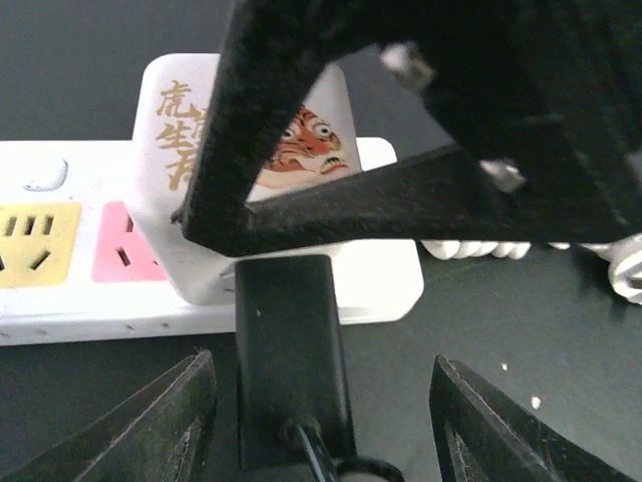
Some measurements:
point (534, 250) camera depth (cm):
19
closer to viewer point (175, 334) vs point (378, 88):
point (175, 334)
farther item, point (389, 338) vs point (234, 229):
point (389, 338)
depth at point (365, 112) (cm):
22
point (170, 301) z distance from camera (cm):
13
